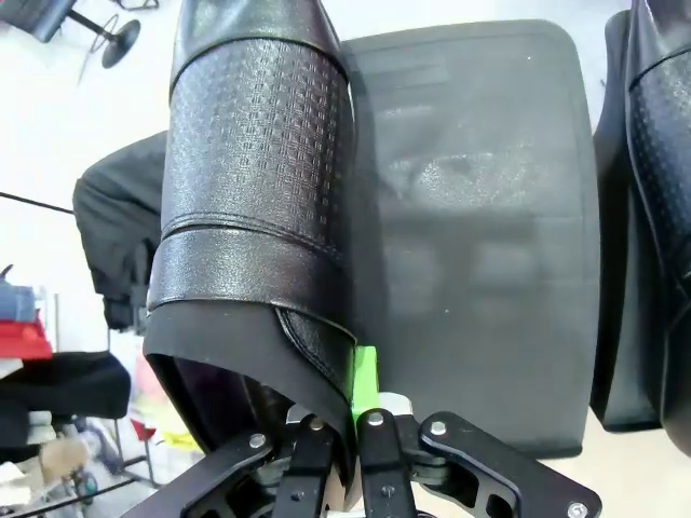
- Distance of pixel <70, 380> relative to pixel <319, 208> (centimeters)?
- 124.5 centimeters
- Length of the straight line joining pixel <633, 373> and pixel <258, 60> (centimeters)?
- 24.3 centimeters
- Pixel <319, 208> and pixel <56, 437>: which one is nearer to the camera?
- pixel <319, 208>
